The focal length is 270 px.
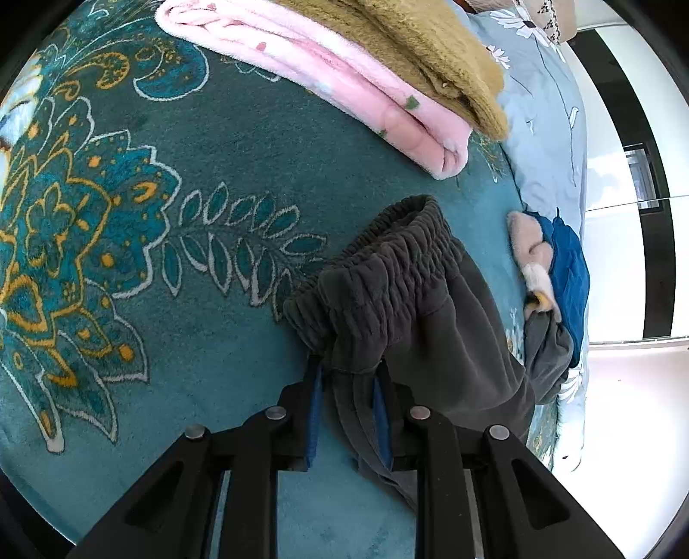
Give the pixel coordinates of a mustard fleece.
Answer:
(409, 38)

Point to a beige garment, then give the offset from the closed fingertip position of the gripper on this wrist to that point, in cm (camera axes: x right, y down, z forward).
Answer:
[529, 249], offset (29.5, -10.7, 20.7)

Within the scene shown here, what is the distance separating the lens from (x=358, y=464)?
0.493 feet

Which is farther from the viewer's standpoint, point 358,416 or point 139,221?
point 358,416

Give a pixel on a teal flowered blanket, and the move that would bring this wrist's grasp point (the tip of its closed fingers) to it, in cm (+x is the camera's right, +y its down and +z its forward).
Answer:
(172, 150), offset (-8.7, -10.8, -3.2)

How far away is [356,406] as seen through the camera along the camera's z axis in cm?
12.3

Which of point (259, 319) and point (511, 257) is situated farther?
point (511, 257)

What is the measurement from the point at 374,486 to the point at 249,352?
0.14 metres

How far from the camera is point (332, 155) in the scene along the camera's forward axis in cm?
15.9

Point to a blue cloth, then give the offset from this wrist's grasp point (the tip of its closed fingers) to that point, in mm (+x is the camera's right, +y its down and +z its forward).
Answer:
(568, 267), offset (424, -88, 232)

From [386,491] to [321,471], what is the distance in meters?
0.07

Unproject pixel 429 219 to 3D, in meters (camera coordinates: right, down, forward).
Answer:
(0.047, -0.041, 0.133)

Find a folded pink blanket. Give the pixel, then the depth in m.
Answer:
[366, 86], 0.146 m

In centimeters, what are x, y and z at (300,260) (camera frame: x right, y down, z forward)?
(-2.3, -1.9, 14.0)

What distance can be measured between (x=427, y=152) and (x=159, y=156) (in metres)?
0.20

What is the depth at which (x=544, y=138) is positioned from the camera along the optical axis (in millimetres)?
426

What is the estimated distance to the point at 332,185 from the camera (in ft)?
0.52

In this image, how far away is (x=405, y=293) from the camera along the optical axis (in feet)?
0.39

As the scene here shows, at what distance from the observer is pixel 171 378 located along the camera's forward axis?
9.4 centimetres

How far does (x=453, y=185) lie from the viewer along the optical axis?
254mm

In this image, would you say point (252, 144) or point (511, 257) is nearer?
point (252, 144)

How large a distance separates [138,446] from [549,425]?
3.016 ft
